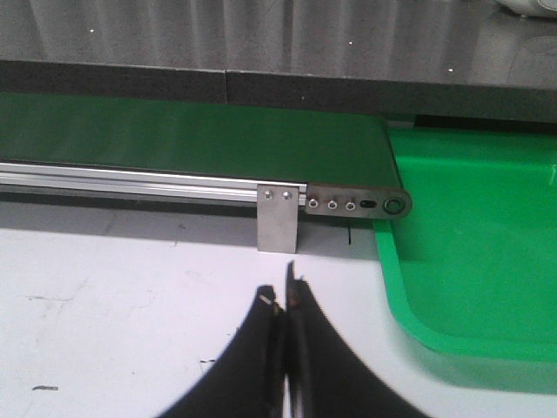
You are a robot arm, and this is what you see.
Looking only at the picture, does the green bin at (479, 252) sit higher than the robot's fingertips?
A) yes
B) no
A)
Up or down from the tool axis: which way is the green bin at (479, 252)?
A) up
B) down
B)
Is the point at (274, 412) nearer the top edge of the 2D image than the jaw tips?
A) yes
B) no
B)
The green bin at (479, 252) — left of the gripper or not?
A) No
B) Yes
A)
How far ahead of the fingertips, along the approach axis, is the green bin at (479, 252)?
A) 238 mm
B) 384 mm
A)
